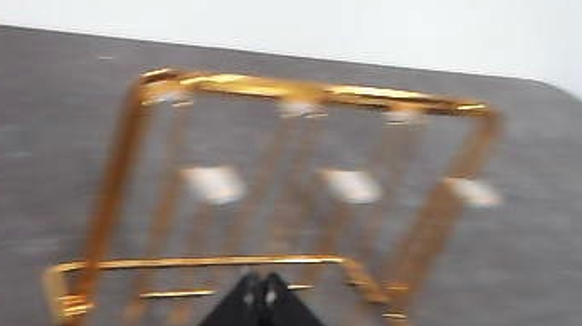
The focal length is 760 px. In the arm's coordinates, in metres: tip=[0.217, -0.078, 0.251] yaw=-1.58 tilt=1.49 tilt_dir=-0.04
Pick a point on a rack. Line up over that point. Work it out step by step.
Rack: at (315, 94)
Spot straight below the gripper: below the picture
Error right in the picture: about 0.045 m
Error up in the picture: about 0.250 m
Picture right, in the arm's axes = (cos(yaw), sin(yaw)) = (cos(-1.58), sin(-1.58)) = (-0.009, -1.000)
Picture up, in the arm's axes = (-sin(yaw), cos(yaw)) = (1.000, -0.009)
Move = error right * picture right + error up * picture up = 0.045 * (-0.009, -1.000) + 0.250 * (1.000, -0.009) = (0.250, -0.047) m
New position = tip + move = (0.217, -0.078) + (0.250, -0.047) = (0.467, -0.125) m
Length of the move = sqrt(0.250^2 + (-0.047)^2) = 0.254 m
Lined up already (within 0.02 m)? 0.254 >= 0.02, so no
